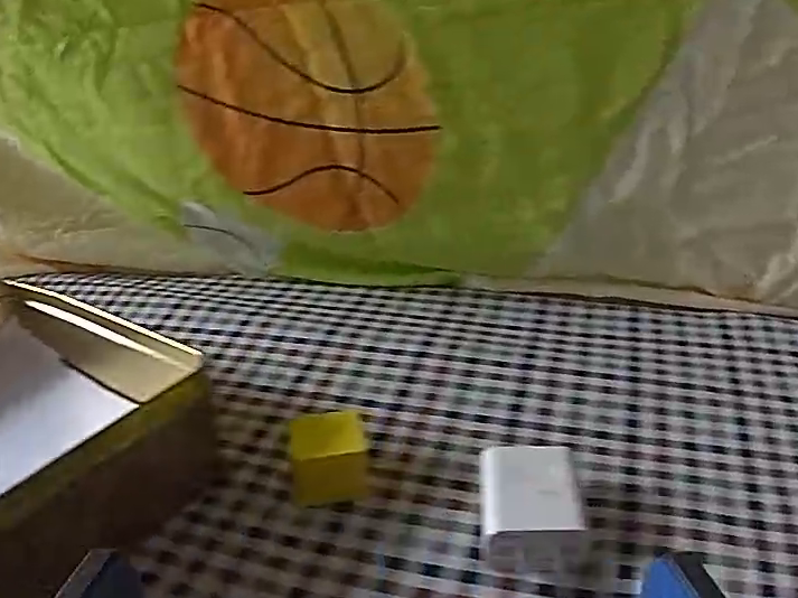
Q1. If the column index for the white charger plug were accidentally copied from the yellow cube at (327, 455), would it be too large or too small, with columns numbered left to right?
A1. too small

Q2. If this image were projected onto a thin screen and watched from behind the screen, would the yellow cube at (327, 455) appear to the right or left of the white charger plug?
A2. right

